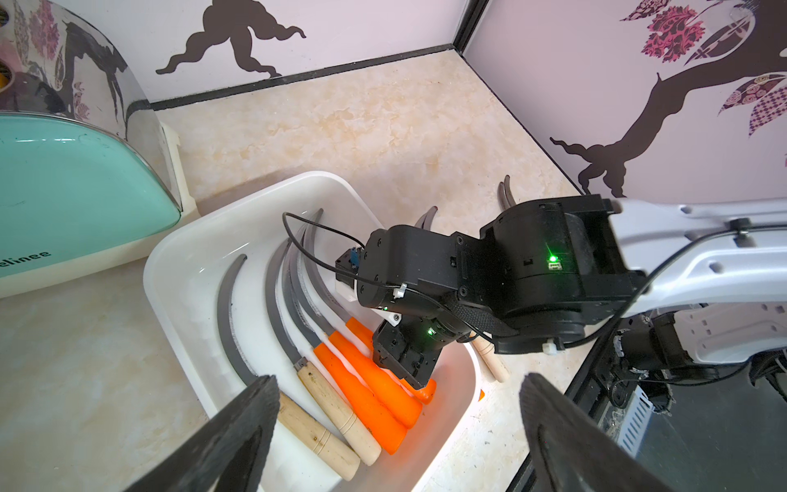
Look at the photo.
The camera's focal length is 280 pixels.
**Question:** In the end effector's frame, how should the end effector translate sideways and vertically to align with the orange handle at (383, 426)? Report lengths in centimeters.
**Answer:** 1.4 to the left, 23.8 down

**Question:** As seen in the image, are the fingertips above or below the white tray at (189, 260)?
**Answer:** below

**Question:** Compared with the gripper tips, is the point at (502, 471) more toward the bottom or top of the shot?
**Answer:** bottom

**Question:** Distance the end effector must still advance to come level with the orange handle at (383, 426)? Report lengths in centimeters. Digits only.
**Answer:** 12.7

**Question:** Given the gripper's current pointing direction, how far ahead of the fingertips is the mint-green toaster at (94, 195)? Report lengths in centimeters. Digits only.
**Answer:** 17.1

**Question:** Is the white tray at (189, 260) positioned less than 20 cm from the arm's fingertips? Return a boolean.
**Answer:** false

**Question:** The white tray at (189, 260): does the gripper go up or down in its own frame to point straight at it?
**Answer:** down

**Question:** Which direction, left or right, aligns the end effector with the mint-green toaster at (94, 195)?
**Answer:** left

